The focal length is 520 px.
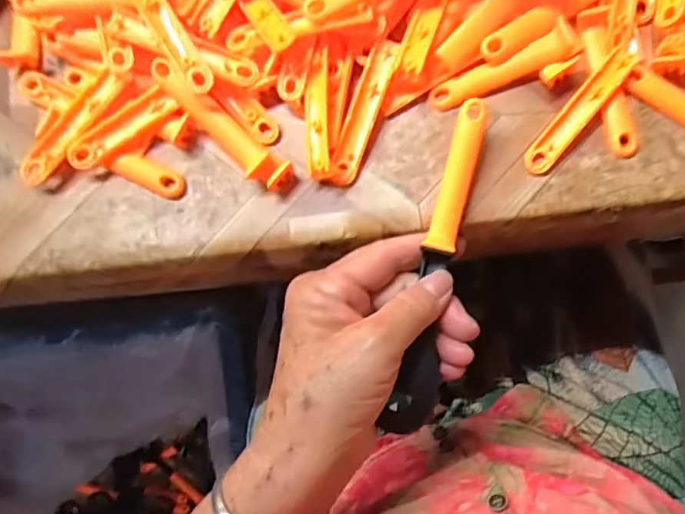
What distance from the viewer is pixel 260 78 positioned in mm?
292

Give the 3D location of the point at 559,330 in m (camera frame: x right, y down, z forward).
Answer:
(0.177, 0.059, 0.395)

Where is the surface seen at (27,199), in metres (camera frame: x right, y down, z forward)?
(-0.160, -0.027, 0.309)

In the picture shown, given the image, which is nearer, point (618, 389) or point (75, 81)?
point (75, 81)

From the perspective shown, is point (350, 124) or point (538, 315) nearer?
point (350, 124)

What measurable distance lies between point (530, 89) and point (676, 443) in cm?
29.4

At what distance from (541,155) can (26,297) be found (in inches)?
11.34

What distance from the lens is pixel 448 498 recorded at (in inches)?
10.93

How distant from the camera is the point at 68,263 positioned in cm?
30.1

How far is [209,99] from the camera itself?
29.5cm

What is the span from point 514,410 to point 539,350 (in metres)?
0.054

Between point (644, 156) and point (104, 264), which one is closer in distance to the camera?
point (644, 156)

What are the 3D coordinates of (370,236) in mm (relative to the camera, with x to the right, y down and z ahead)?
(17, -10, 281)

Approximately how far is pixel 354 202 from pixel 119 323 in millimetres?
392

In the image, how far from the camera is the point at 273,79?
291 mm

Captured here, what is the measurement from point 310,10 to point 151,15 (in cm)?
7.7

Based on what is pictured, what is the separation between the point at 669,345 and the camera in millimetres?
947

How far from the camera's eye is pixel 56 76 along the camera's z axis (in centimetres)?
32.1

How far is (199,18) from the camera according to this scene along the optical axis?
0.958ft

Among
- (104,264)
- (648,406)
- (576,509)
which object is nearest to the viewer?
(576,509)

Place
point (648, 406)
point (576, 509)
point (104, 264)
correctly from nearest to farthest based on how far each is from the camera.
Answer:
point (576, 509), point (104, 264), point (648, 406)

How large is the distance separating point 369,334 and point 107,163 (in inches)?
6.89

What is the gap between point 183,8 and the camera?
0.963ft
